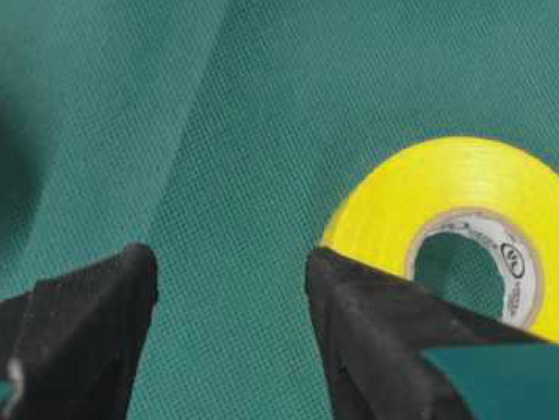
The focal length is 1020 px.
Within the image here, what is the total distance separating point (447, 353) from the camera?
0.100 metres

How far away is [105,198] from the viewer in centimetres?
26.0

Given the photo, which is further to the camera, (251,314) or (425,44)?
(425,44)

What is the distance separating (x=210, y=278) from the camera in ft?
0.853

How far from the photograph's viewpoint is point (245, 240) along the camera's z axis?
264 millimetres

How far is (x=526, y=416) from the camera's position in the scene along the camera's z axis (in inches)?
3.33

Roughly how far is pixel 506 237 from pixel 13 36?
5.43 inches

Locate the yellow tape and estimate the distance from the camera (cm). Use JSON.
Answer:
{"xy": [509, 240], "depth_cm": 26.5}

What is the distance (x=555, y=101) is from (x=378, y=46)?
53 mm

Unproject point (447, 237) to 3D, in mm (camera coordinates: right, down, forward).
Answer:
(45, 7, 275)

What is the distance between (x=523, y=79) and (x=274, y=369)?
110 millimetres

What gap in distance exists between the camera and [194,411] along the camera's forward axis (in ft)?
0.826

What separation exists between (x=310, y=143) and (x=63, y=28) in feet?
0.235

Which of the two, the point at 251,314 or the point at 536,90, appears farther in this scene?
the point at 536,90

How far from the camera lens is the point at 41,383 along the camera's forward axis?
0.308ft

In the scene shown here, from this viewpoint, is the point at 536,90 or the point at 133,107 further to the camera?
the point at 536,90

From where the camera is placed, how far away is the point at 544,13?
11.69 inches

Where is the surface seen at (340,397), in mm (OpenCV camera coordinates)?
(8, 25, 135)
